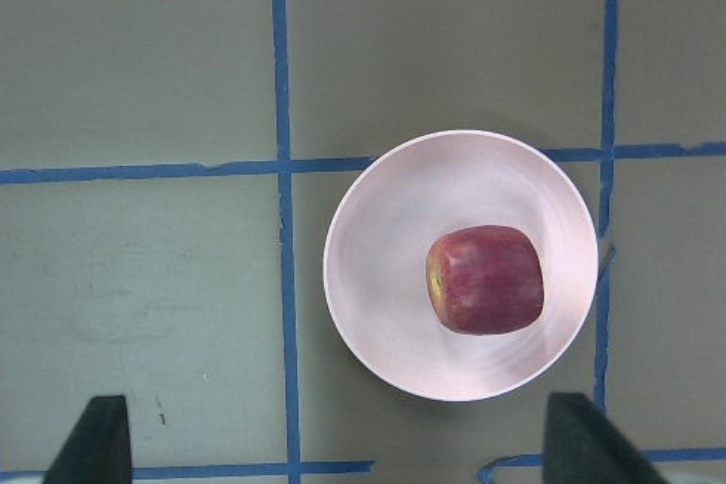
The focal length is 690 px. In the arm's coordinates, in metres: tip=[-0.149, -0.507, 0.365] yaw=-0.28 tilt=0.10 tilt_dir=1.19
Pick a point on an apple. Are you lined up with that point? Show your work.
Apple: at (482, 270)
Going straight down, the gripper lands at: (307, 245)
Gap right in the image ≈ 0.111 m
Gap up in the image ≈ -0.009 m
Image right, in the arm's axes = (cos(yaw), sin(yaw)) = (cos(-0.28), sin(-0.28)) = (0.961, -0.276)
Image up, in the arm's axes = (-sin(yaw), cos(yaw)) = (0.276, 0.961)
Move = gap right × image right + gap up × image up = 0.111 × (0.961, -0.276) + (-0.009) × (0.276, 0.961) = (0.104, -0.039) m
Goal = tip + move = (-0.149, -0.507) + (0.104, -0.039) = (-0.045, -0.546) m
Length of the move = √(0.104² + (-0.039)²) = 0.111 m
Lined up (within 0.02 m)? 0.111 ≥ 0.02, so no
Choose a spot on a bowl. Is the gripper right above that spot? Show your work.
Bowl: at (439, 184)
Going straight down, the gripper lands at: (307, 245)
Gap right in the image ≈ 0.097 m
Gap up in the image ≈ 0.045 m
Image right, in the arm's axes = (cos(yaw), sin(yaw)) = (cos(-0.28), sin(-0.28)) = (0.961, -0.276)
Image up, in the arm's axes = (-sin(yaw), cos(yaw)) = (0.276, 0.961)
Move = gap right × image right + gap up × image up = 0.097 × (0.961, -0.276) + 0.045 × (0.276, 0.961) = (0.106, 0.016) m
Goal = tip + move = (-0.149, -0.507) + (0.106, 0.016) = (-0.043, -0.491) m
Length of the move = √(0.106² + 0.016²) = 0.107 m
Lined up (within 0.02 m)? 0.107 ≥ 0.02, so no
